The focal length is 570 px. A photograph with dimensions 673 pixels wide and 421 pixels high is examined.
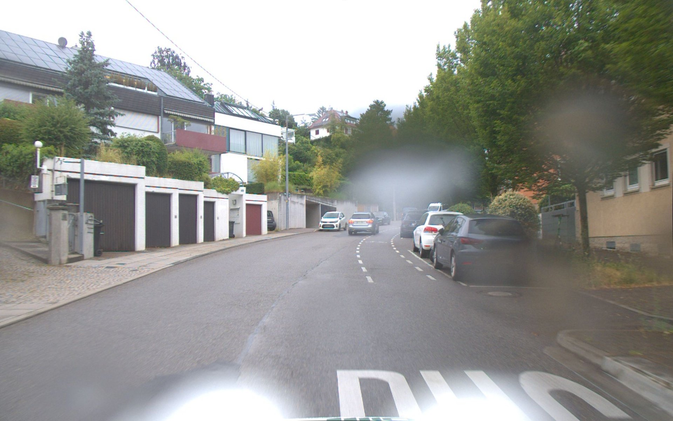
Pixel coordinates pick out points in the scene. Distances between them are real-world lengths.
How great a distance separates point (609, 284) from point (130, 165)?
15834mm

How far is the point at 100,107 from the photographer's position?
1311 inches

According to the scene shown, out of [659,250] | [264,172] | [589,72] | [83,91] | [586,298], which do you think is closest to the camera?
[586,298]

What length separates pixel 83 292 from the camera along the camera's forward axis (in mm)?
10174

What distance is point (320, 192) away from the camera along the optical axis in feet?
208

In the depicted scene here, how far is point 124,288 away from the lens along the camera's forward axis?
1083 centimetres

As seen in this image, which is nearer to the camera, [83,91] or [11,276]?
[11,276]

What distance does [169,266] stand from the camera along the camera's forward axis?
14.7 metres

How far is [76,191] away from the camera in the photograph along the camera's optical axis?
18.4 metres

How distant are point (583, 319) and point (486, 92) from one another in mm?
6144

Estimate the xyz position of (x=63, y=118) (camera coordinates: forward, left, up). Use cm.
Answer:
(1883, 927, 280)

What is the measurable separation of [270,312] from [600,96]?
8.00 meters

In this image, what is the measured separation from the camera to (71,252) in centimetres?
1516

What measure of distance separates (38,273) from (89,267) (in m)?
1.36

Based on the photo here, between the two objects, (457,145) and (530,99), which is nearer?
(530,99)

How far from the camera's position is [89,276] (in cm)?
1248

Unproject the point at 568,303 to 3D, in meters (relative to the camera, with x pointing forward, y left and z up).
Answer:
(9.72, -3.88, -1.58)

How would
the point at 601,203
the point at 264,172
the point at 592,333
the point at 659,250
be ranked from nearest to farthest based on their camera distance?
the point at 592,333 < the point at 659,250 < the point at 601,203 < the point at 264,172

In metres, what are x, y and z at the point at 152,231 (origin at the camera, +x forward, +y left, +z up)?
(23.05, 7.73, -0.94)

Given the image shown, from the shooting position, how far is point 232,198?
116 ft

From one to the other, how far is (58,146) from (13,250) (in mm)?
4549

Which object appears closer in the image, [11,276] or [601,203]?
[11,276]

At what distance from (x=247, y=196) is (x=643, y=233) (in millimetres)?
26490
